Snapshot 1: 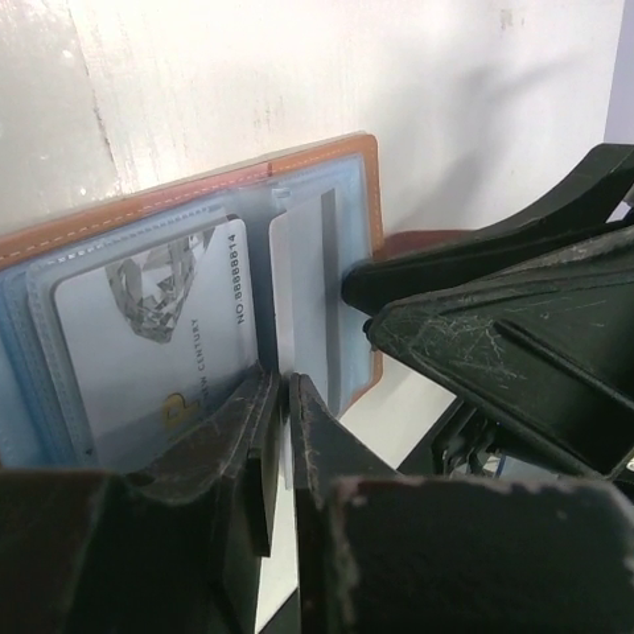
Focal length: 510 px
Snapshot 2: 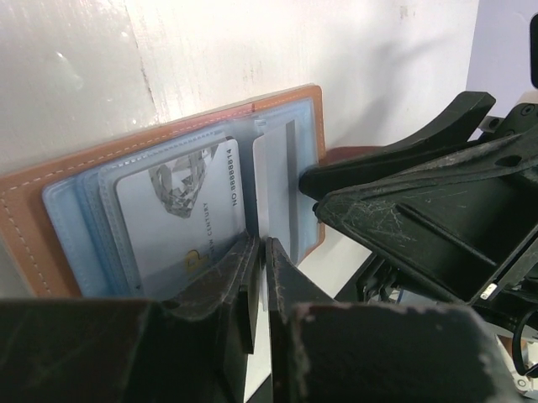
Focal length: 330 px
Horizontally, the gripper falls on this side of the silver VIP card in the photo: right
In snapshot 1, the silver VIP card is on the left.
